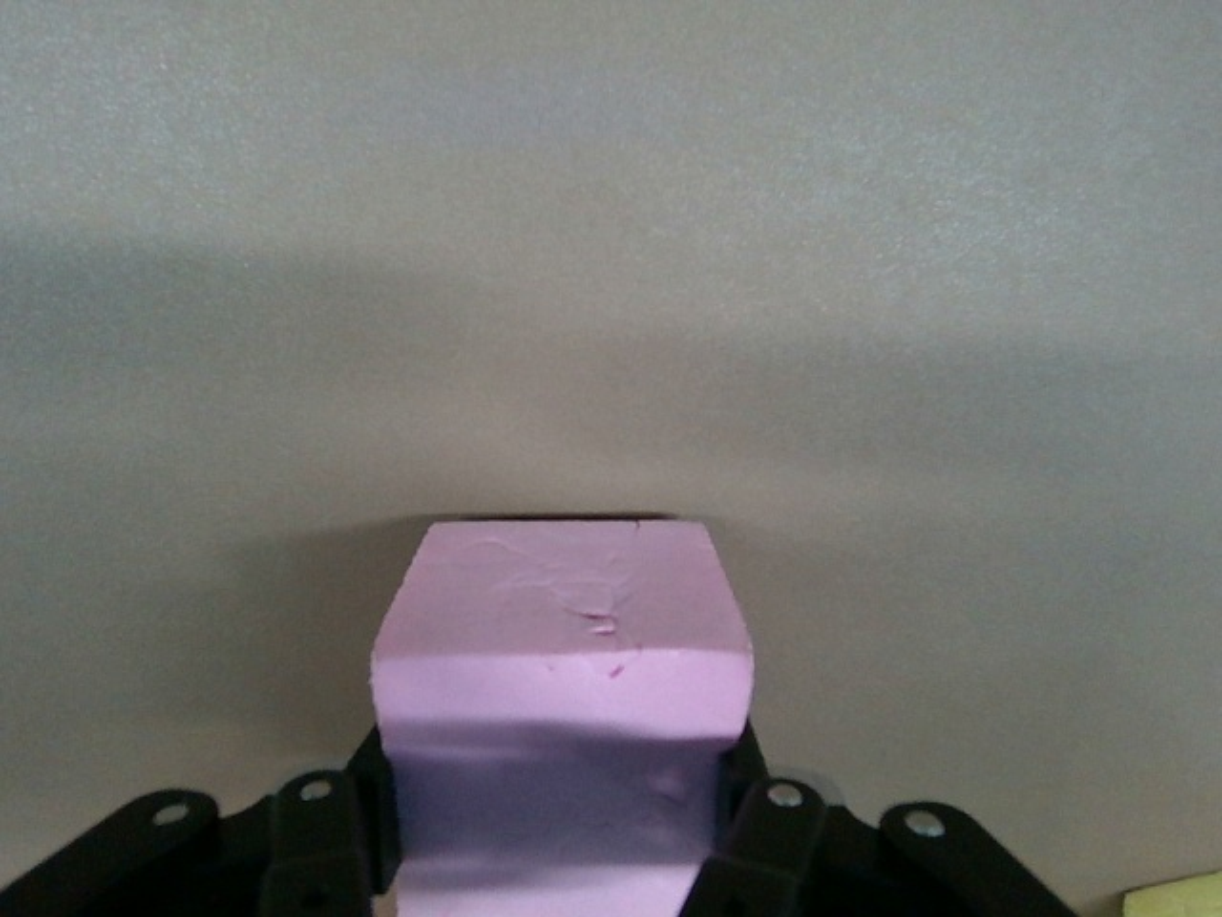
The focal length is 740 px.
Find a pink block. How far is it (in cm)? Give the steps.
Position in the image: (562, 663)
Edges: (379, 719), (745, 719)
Size in the image = 745 - 379 = 366 px
Real size: about 6.2 cm
Distance from the camera = focal length * real size / size in the image = 740 * 6.2 / 366 = 12.5 cm
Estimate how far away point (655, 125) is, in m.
0.159
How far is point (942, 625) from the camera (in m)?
0.202
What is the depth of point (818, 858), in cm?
10.3
